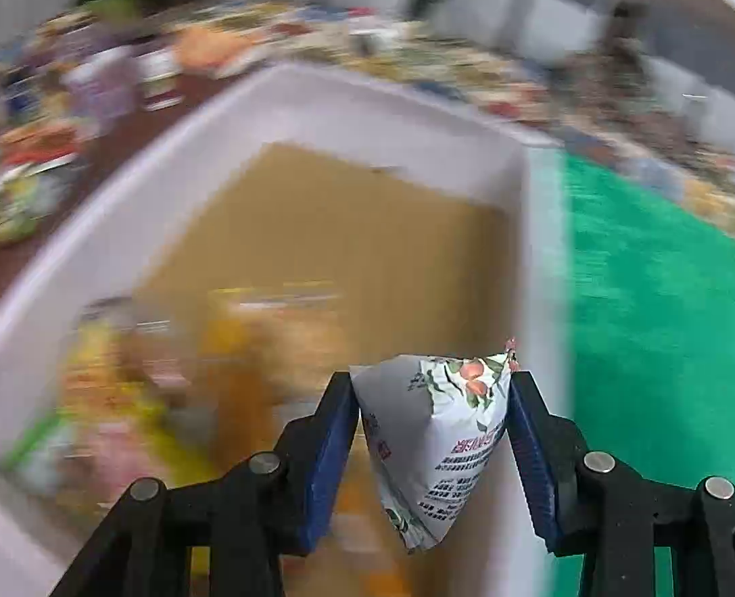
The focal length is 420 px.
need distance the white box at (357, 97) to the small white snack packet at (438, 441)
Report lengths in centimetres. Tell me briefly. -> Just about 40.4 cm.
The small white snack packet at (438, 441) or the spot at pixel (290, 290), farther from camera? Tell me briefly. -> The spot at pixel (290, 290) is more distant.
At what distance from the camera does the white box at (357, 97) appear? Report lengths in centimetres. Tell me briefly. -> I'd estimate 40.8 cm.
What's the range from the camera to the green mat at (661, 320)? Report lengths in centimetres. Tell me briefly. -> That's 38.5 cm.
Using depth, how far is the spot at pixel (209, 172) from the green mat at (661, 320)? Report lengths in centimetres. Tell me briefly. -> ~51.0 cm
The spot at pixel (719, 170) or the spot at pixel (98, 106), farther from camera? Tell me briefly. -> It would be the spot at pixel (719, 170).
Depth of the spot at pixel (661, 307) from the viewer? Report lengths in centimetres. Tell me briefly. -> I'd say 39.7 cm.
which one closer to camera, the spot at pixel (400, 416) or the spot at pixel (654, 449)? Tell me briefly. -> Going with the spot at pixel (400, 416).
